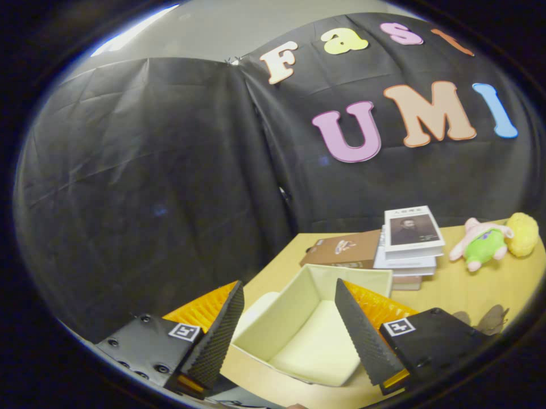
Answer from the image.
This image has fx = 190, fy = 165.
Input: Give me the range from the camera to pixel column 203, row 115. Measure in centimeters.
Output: Pixel column 203, row 115 has a depth from the camera of 77.2 centimeters.
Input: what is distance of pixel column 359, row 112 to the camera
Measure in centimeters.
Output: The range from the camera to pixel column 359, row 112 is 69.6 centimeters.
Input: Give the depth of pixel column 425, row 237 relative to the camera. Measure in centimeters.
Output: Relative to the camera, pixel column 425, row 237 sits at a depth of 38.0 centimeters.
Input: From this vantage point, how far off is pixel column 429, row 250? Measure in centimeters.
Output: Measured from the camera, pixel column 429, row 250 is 33.8 centimeters away.
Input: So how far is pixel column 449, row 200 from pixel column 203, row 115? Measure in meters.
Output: Pixel column 203, row 115 lies at a distance from pixel column 449, row 200 of about 1.247 meters.
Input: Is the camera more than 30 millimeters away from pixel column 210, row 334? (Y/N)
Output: Y
